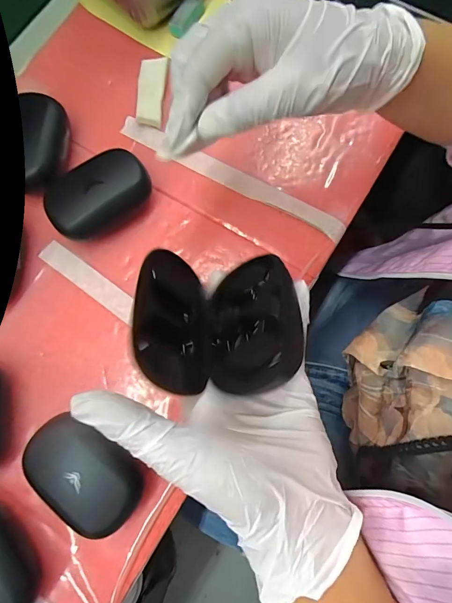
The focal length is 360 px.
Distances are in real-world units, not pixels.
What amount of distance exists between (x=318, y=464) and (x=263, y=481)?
0.108 ft

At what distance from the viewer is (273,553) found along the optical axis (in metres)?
0.166

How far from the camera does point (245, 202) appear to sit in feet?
1.021

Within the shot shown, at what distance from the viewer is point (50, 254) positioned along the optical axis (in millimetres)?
304

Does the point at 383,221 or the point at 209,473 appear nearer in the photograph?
the point at 209,473

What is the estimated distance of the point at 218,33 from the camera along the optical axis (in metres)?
0.176

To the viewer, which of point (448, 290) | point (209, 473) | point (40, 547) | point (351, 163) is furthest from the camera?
point (351, 163)

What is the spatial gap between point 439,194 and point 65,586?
18.83 inches

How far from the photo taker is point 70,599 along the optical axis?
25.5 centimetres

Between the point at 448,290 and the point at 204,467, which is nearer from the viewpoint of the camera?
the point at 204,467

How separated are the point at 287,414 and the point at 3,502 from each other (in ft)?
0.743

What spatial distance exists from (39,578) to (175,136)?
30.5cm

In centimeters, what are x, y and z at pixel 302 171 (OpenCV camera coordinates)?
(6.9, -11.6, 31.7)

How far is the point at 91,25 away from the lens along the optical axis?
0.347 meters

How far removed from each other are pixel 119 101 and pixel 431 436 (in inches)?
14.10

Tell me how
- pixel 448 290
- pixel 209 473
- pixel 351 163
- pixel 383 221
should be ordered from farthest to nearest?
1. pixel 383 221
2. pixel 351 163
3. pixel 448 290
4. pixel 209 473

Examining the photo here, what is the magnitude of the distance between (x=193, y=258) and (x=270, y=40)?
165mm

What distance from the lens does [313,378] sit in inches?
13.14

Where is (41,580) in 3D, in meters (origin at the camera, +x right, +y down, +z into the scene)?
(-0.129, 0.194, 0.247)

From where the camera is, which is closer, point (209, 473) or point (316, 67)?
point (209, 473)

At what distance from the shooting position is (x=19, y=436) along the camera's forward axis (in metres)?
0.274

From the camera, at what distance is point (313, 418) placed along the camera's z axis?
0.637ft

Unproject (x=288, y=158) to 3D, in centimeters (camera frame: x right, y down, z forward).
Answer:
(5.6, -12.7, 31.7)
